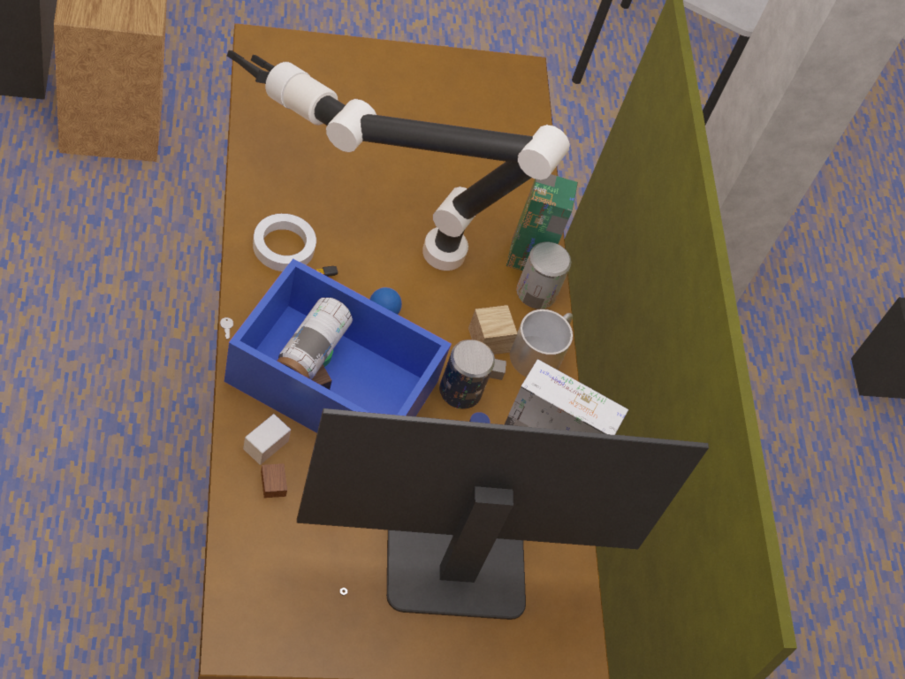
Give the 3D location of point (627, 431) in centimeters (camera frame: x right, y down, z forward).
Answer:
(34.7, 18.4, 292.9)

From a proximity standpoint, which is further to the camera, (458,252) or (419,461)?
(458,252)

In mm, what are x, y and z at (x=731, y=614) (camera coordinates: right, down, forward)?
(441, 435, 2330)

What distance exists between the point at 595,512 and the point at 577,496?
0.059 metres

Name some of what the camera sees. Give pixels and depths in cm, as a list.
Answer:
- can (467, 374): 239.7 cm
- block (274, 480): 232.1 cm

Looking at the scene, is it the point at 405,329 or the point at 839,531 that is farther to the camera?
the point at 839,531

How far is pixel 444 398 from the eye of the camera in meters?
2.479

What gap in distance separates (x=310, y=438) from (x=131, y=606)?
981 millimetres

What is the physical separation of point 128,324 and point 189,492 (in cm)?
47.5

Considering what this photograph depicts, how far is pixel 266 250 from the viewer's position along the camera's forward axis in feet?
8.389

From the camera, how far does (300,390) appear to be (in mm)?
2333

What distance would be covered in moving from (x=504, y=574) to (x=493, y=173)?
0.651 m

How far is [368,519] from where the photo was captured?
2176 mm

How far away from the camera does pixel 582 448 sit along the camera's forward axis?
200.3 cm

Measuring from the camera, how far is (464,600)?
7.498ft

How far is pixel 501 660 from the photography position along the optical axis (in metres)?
2.254

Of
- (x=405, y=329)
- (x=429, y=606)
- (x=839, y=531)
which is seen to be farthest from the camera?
(x=839, y=531)

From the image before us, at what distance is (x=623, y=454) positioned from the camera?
201.9 cm
